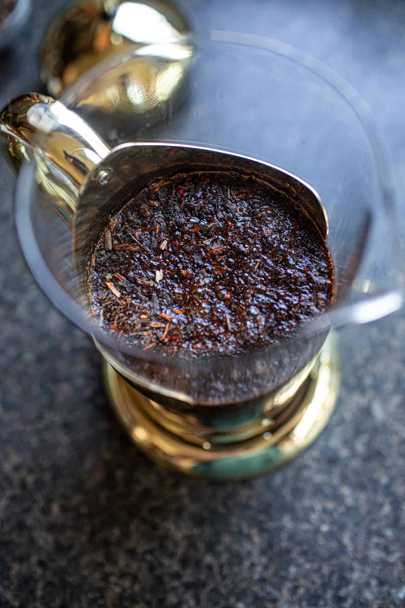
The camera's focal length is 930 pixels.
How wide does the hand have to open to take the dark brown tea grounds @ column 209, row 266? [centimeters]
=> About 9.2 centimeters.
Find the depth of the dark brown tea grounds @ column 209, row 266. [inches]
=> About 14.0 inches.
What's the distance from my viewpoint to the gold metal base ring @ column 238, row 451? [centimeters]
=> About 41.9 centimeters.
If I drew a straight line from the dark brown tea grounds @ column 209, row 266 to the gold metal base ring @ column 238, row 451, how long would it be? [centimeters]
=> About 10.4 centimeters.
